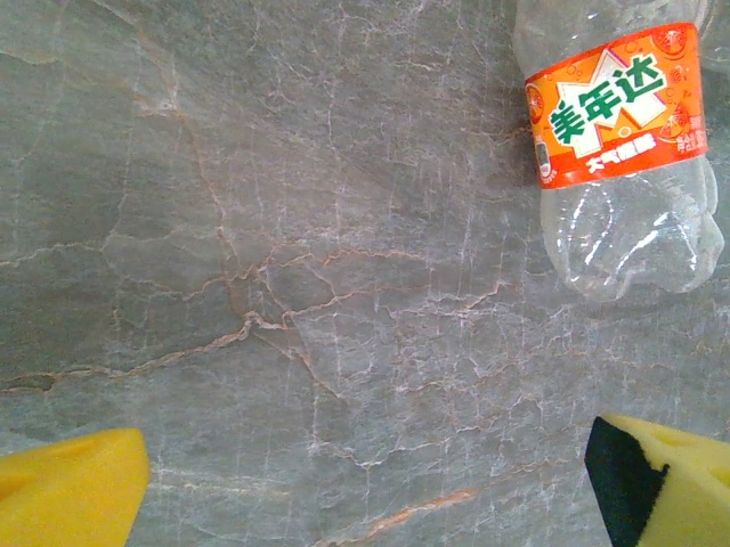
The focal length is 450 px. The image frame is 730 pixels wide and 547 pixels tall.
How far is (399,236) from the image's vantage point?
0.16m

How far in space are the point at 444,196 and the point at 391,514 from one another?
0.425 feet

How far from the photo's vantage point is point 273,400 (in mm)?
149

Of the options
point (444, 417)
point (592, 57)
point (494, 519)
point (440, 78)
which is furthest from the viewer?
point (494, 519)

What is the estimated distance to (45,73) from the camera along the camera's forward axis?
10.7cm

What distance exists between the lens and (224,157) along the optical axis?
5.12 inches

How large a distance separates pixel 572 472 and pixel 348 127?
21.4 cm

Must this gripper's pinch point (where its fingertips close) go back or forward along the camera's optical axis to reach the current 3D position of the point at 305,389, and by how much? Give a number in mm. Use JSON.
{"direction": "forward", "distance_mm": 61}

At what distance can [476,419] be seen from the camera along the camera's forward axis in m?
0.20

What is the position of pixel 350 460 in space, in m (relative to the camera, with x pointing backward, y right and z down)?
(-0.168, -0.003, 0.070)

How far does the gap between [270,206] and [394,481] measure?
120 mm

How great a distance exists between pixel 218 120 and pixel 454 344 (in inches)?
4.78

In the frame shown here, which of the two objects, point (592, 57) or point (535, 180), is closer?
point (592, 57)

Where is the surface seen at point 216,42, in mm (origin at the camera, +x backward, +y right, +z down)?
(-124, -40, -65)

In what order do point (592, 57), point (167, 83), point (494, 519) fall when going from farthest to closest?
point (494, 519) → point (592, 57) → point (167, 83)

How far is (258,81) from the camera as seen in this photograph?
0.430 ft

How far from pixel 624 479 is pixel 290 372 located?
0.331 ft

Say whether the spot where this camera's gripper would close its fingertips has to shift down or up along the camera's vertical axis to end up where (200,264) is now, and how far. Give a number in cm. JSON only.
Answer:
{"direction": "up", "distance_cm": 3.8}

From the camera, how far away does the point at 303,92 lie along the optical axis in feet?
0.45

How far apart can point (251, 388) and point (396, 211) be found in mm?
78

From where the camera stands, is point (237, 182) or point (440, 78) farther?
point (440, 78)

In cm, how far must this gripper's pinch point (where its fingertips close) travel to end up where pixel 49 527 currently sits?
5.6

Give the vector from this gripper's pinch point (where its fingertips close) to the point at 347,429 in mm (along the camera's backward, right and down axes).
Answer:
(-72, -6, 22)

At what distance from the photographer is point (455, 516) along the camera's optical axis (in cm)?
20.0

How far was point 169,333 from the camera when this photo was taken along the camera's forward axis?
0.428 ft

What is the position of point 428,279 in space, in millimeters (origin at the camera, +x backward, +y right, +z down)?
(-172, 26, 2)

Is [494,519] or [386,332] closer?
[386,332]
